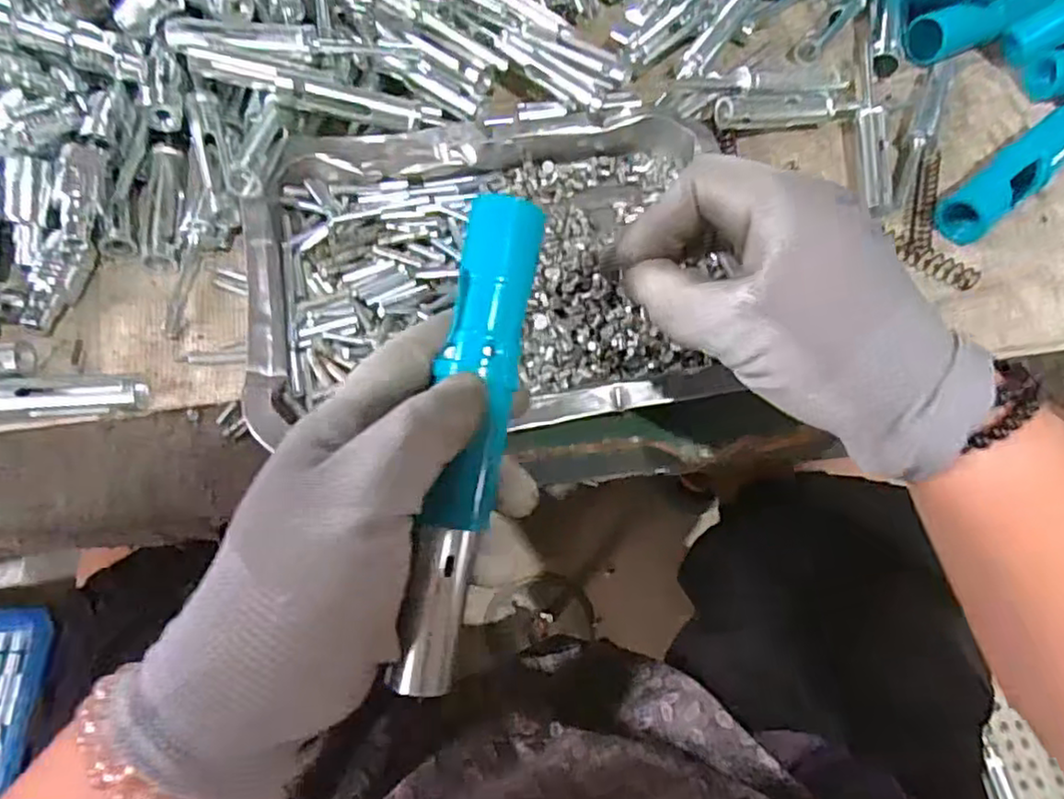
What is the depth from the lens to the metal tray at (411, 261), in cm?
34.4
